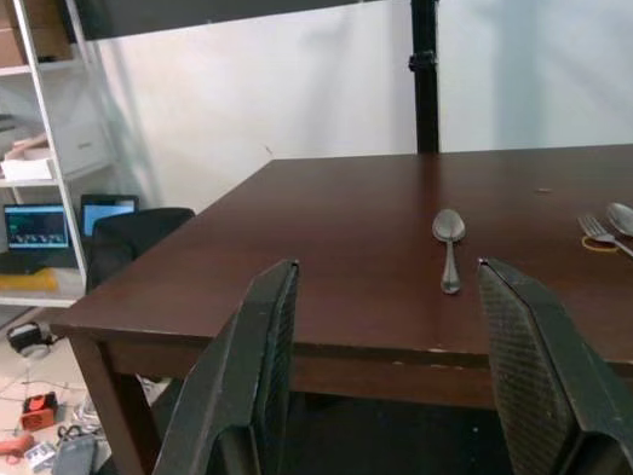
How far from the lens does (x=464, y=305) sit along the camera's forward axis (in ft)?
1.439

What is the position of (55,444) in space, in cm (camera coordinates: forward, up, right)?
(125.6, -50.7, -64.3)

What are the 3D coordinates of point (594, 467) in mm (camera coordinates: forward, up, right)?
(67, -31, 38)

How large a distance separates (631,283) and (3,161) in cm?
167.9

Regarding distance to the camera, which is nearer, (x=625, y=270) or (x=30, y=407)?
(x=625, y=270)

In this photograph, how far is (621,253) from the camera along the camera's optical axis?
479mm

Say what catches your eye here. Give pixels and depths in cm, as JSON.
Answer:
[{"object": "lone spoon", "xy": [448, 225], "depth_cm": 57.5}]

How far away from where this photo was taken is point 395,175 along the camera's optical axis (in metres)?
0.857

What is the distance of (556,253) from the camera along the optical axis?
49.6 cm

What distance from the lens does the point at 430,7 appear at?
0.976m

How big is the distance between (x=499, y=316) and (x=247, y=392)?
0.052 meters

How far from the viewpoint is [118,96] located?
4.945 ft

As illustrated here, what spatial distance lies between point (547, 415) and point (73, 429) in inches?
56.74

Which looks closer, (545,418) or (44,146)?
(545,418)

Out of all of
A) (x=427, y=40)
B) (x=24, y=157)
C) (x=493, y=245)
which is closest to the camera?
(x=493, y=245)

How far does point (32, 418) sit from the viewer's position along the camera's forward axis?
1302 millimetres

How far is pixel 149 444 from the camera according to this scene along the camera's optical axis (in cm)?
59.4

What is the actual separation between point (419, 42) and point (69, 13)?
1049 millimetres
